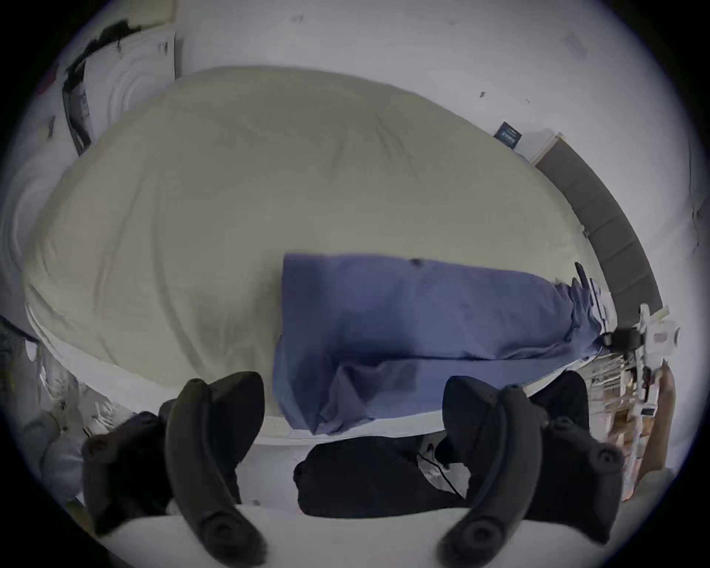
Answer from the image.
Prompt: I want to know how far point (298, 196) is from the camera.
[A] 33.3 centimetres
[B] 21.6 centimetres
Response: B

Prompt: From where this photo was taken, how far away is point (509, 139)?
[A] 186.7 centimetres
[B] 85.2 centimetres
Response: B

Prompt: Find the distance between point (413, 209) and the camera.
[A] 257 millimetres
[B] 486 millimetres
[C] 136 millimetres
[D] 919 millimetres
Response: A

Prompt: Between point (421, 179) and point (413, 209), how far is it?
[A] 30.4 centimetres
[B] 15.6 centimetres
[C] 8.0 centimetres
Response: C

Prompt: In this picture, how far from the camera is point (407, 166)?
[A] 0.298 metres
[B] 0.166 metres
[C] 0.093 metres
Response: A

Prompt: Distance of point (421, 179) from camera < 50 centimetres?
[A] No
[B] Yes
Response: B

